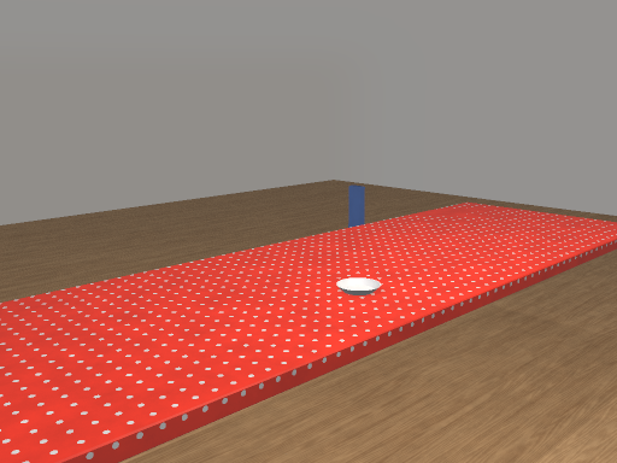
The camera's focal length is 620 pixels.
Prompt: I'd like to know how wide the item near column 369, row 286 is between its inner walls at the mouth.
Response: 80 mm

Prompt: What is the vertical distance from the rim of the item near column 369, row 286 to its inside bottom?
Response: 11 mm

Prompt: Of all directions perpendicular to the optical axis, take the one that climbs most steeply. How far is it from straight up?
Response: 12 deg

